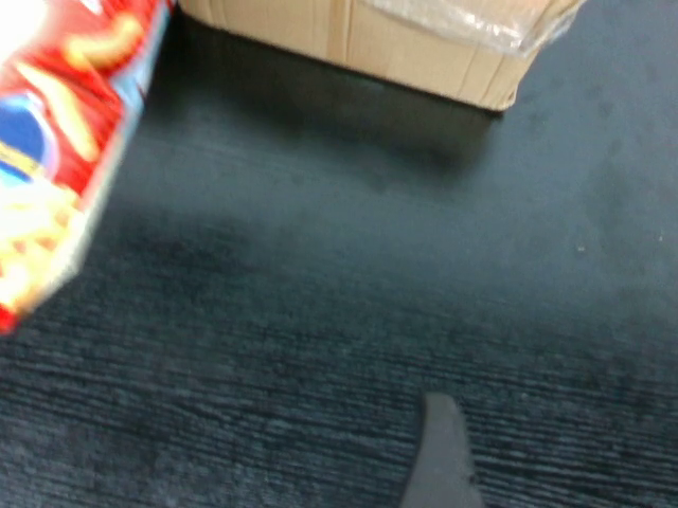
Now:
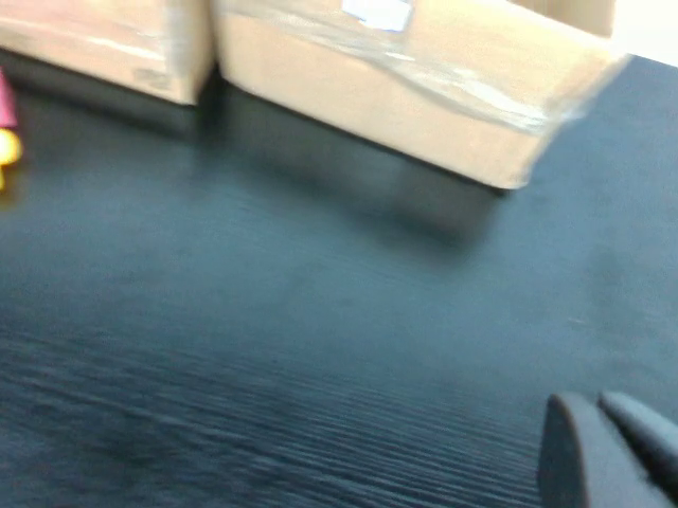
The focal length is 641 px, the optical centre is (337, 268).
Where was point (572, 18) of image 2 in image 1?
out of view
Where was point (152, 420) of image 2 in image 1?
[163, 396]
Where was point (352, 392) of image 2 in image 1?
[357, 346]
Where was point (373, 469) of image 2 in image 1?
[384, 420]
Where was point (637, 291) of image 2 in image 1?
[644, 208]
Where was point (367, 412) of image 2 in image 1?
[374, 364]
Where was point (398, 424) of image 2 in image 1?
[406, 373]
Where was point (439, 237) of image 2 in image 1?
[433, 174]
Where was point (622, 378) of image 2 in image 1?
[630, 301]
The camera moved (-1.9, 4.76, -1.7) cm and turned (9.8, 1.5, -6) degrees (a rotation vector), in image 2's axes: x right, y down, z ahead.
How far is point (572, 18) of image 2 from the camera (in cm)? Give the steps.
Same point in image 1: out of view, so can't triangulate
Estimated depth: about 54.4 cm
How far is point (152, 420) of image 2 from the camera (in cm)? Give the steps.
Same point in image 1: (163, 396)
Lens distortion: small
Without the rotation = (163, 396) rotated by (-9.8, -1.5, 6) degrees = (117, 495)
Disparity in y = 495 - 420 = 75 px
Pixels from centre = 495 - 268 = 227 px
Depth = (focal length * move down - pixels from centre * move ahead) / disparity = (641 * 4.76 - 227 * (-1.7)) / 75 = (3051.16 - (-385.9)) / 75 = 3437.06 / 75 = 45.8 cm
